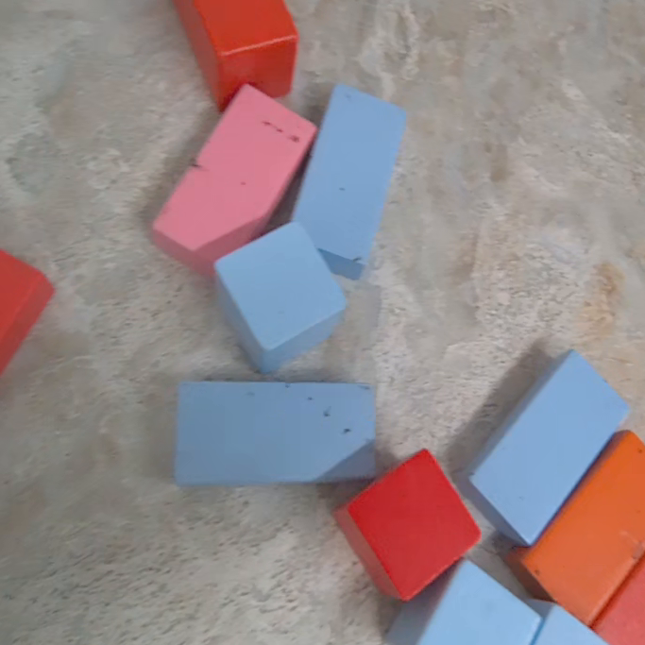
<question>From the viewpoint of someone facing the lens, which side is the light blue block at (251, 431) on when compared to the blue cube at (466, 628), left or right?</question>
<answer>right</answer>
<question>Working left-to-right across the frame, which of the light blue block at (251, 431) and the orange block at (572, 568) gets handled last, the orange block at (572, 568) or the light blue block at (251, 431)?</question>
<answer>the orange block</answer>
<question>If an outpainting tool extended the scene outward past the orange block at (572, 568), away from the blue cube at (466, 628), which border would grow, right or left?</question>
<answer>right</answer>
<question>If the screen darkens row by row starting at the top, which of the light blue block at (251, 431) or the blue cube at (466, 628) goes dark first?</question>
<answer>the light blue block</answer>
